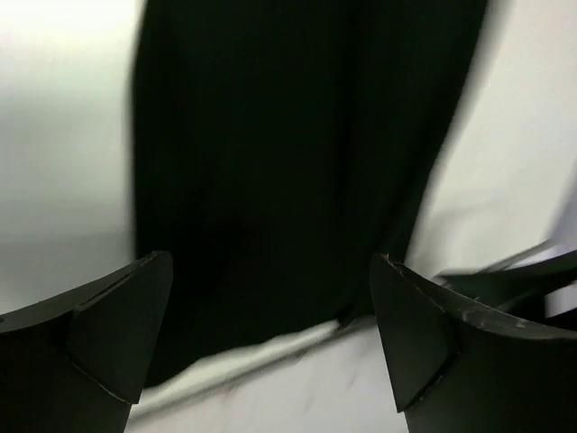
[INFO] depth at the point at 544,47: 34.1 centimeters
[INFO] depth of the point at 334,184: 25.1 centimeters
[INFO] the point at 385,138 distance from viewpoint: 26.1 centimeters
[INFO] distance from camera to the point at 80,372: 8.5 centimeters
